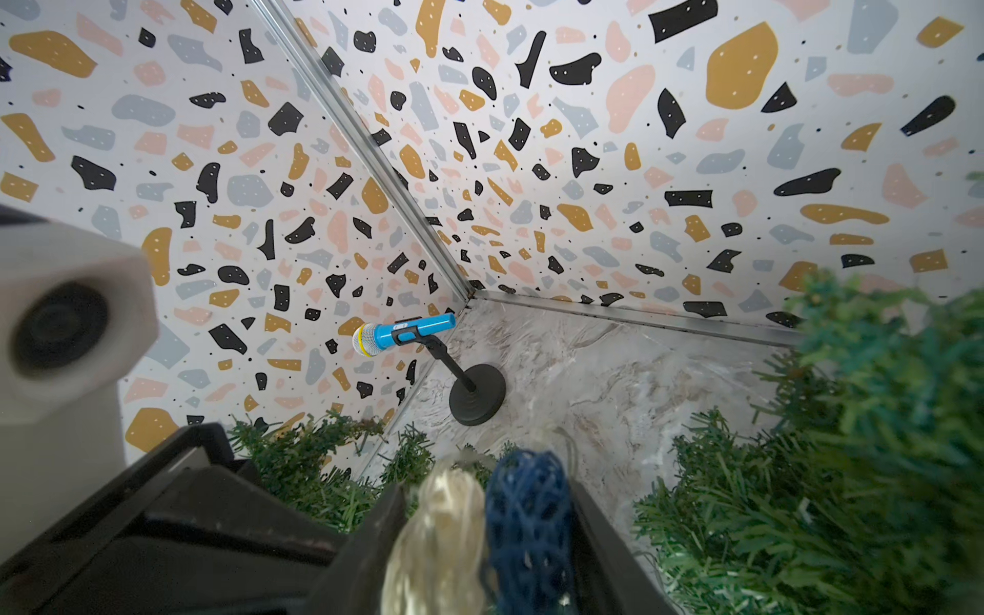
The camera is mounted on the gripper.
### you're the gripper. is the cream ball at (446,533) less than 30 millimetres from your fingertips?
Yes.

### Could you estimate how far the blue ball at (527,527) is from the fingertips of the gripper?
That's about 1.8 centimetres.

